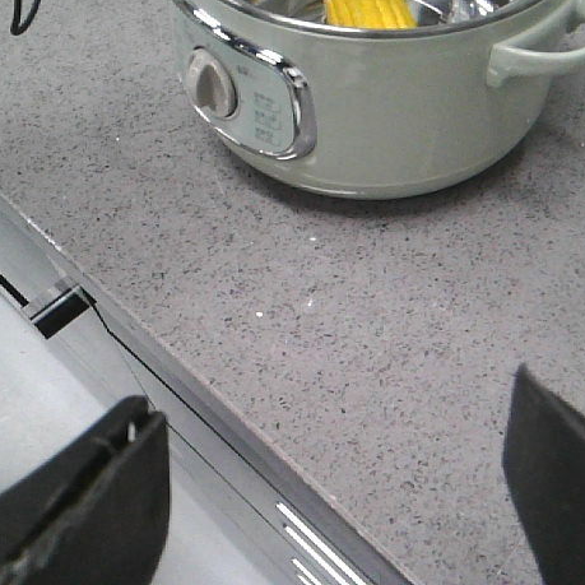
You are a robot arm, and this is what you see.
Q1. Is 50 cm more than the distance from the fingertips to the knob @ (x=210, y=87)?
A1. yes

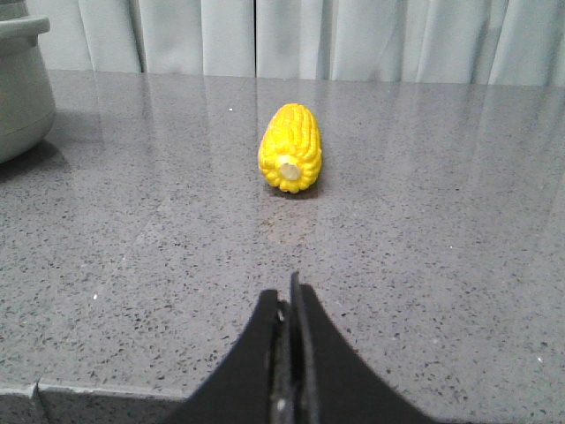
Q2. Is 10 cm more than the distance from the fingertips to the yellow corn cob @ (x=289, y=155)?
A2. no

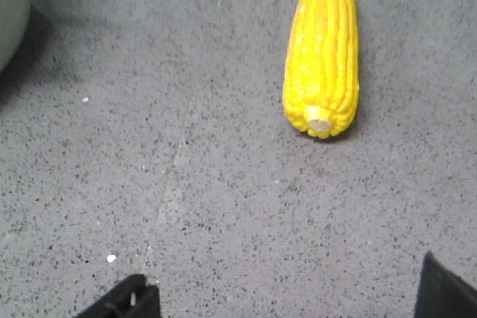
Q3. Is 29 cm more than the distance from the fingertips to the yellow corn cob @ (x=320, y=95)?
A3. yes

